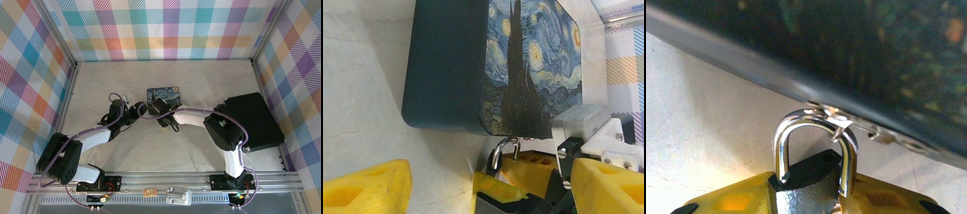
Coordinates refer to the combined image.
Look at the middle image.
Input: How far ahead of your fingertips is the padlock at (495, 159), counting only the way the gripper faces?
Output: approximately 9.9 centimeters
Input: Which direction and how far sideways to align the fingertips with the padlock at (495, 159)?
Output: 0.6 centimeters right
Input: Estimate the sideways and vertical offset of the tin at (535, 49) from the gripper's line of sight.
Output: 3.5 centimeters right, 1.3 centimeters up
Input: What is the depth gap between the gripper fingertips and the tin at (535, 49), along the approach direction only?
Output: approximately 10.8 centimeters
